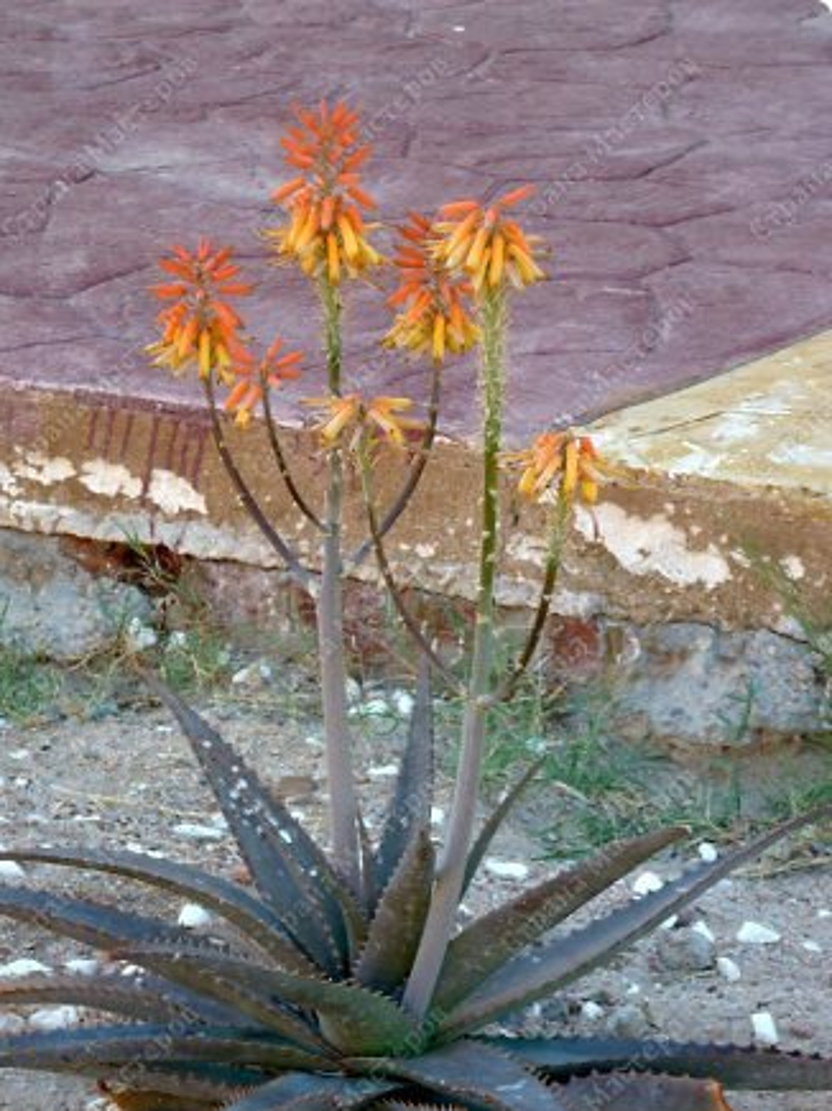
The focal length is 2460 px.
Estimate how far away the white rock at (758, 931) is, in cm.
313.6
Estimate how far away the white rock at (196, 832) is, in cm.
340.6
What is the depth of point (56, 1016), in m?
2.92
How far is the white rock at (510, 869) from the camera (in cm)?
332.4
